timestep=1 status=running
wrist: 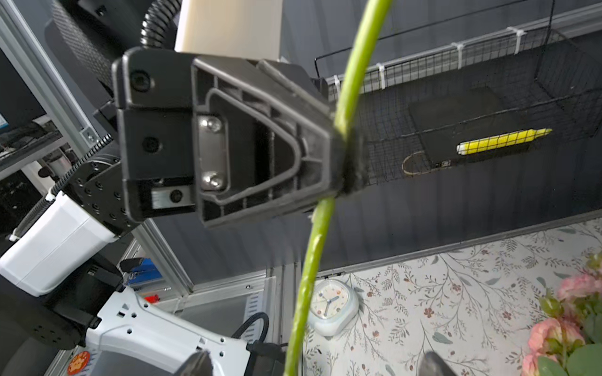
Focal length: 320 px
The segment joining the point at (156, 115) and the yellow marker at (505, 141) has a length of 0.448 meters.
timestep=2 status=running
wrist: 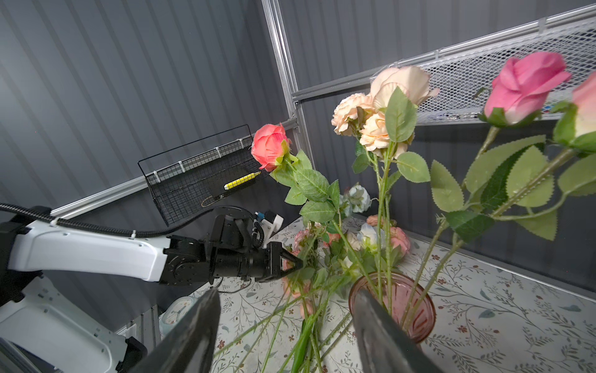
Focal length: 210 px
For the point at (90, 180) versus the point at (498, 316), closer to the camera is the point at (498, 316).
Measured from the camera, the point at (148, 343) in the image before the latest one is 0.401 meters away.
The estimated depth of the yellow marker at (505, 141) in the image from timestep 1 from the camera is 0.421 meters.
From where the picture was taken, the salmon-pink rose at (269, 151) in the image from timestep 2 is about 0.327 meters away.
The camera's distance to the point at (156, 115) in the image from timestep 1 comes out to 0.131 meters.
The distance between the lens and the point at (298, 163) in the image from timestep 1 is 0.088 meters.
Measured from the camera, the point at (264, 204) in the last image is 0.877 meters away.
